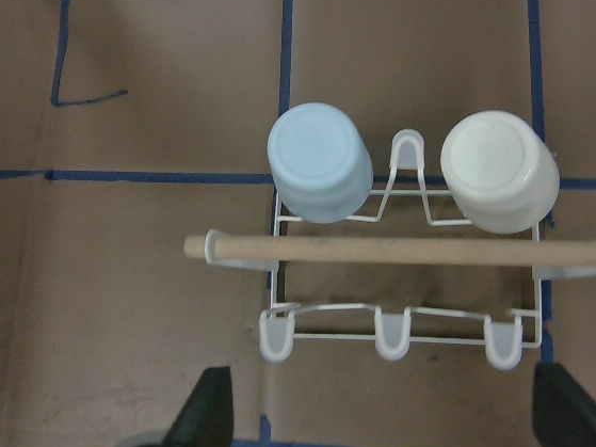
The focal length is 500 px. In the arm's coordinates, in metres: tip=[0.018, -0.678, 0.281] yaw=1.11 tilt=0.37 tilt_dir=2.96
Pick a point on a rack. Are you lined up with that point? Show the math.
Rack: pixel (405, 338)
Going straight down, the gripper lands at: (390, 353)
Error right in the image ≈ 0.009 m
Error up in the image ≈ 0.008 m
Image right, in the arm's axes = (cos(yaw), sin(yaw)) = (cos(1.11), sin(1.11)) = (0.445, 0.896)
Image up, in the arm's axes = (-sin(yaw), cos(yaw)) = (-0.896, 0.445)
Move = error right · image right + error up · image up = 0.009 · (0.445, 0.896) + 0.008 · (-0.896, 0.445) = (-0.003, 0.012) m
New position = tip + move = (0.018, -0.678) + (-0.003, 0.012) = (0.015, -0.666) m
Distance to move = √((-0.003)² + 0.012²) = 0.012 m
Lined up (within 0.02 m)? 0.012 < 0.02, so yes
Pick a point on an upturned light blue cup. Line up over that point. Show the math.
Upturned light blue cup: pixel (317, 160)
Going straight down, the gripper lands at: (390, 353)
Error right in the image ≈ -0.039 m
Error up in the image ≈ 0.113 m
Image right, in the arm's axes = (cos(yaw), sin(yaw)) = (cos(1.11), sin(1.11)) = (0.445, 0.896)
Image up, in the arm's axes = (-sin(yaw), cos(yaw)) = (-0.896, 0.445)
Move = error right · image right + error up · image up = -0.039 · (0.445, 0.896) + 0.113 · (-0.896, 0.445) = (-0.119, 0.015) m
New position = tip + move = (0.018, -0.678) + (-0.119, 0.015) = (-0.101, -0.663) m
Distance to move = √((-0.119)² + 0.015²) = 0.120 m
Lined up before the move (within 0.02 m)? 0.120 ≥ 0.02, so no
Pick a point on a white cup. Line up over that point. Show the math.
White cup: pixel (499, 172)
Going straight down, the gripper lands at: (390, 353)
Error right in the image ≈ 0.069 m
Error up in the image ≈ 0.101 m
Image right, in the arm's axes = (cos(yaw), sin(yaw)) = (cos(1.11), sin(1.11)) = (0.445, 0.896)
Image up, in the arm's axes = (-sin(yaw), cos(yaw)) = (-0.896, 0.445)
Move = error right · image right + error up · image up = 0.069 · (0.445, 0.896) + 0.101 · (-0.896, 0.445) = (-0.060, 0.107) m
New position = tip + move = (0.018, -0.678) + (-0.060, 0.107) = (-0.042, -0.571) m
Distance to move = √((-0.060)² + 0.107²) = 0.123 m
Lined up before the move (within 0.02 m)? 0.123 ≥ 0.02, so no
